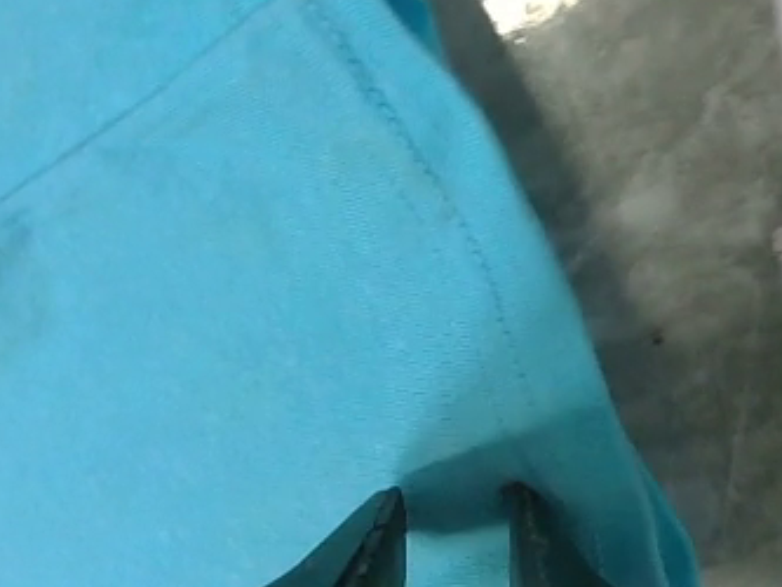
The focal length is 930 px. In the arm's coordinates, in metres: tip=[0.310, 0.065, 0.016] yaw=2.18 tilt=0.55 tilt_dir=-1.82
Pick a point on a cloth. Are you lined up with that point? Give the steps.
Cloth: pixel (132, 254)
Going straight down, the gripper lands at: (471, 496)
Gap right in the image ≈ -0.062 m
Gap up in the image ≈ 0.035 m
Image right, in the arm's axes = (cos(yaw), sin(yaw)) = (cos(2.18), sin(2.18)) = (-0.572, 0.820)
Image up, in the arm's axes = (-sin(yaw), cos(yaw)) = (-0.820, -0.572)
Move = gap right × image right + gap up × image up = -0.062 × (-0.572, 0.820) + 0.035 × (-0.820, -0.572) = (0.007, -0.071) m
Goal = tip + move = (0.310, 0.065) + (0.007, -0.071) = (0.317, -0.006) m
Distance to move = √(0.007² + (-0.071)²) = 0.071 m
Lined up (within 0.02 m)? 0.071 ≥ 0.02, so no
